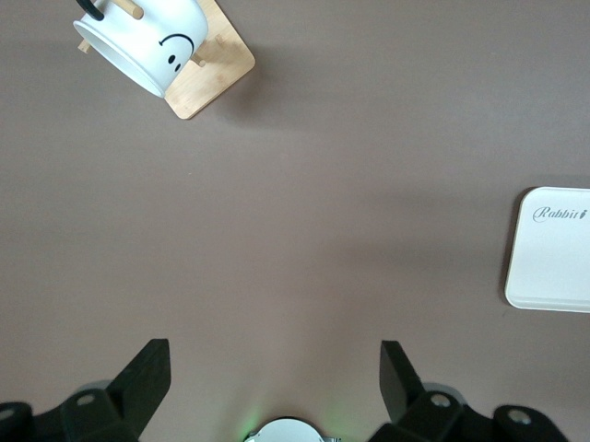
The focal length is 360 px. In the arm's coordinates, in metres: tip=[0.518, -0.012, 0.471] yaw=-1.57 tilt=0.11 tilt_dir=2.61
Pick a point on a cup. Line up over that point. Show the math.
Cup: pixel (148, 41)
Going straight down, the gripper lands at: (307, 210)
Error right in the picture ~ -0.130 m
Error up in the picture ~ 0.196 m
Picture right, in the arm's axes = (cos(yaw), sin(yaw)) = (cos(-1.57), sin(-1.57)) = (0.001, -1.000)
Picture up, in the arm's axes = (-sin(yaw), cos(yaw)) = (1.000, 0.001)
Move = error right * picture right + error up * picture up = -0.130 * (0.001, -1.000) + 0.196 * (1.000, 0.001) = (0.196, 0.130) m
New position = tip + move = (0.518, -0.012) + (0.196, 0.130) = (0.714, 0.118) m
Distance to move = sqrt(0.196**2 + 0.130**2) = 0.235 m
Lined up before the move (within 0.02 m)? 0.235 >= 0.02, so no
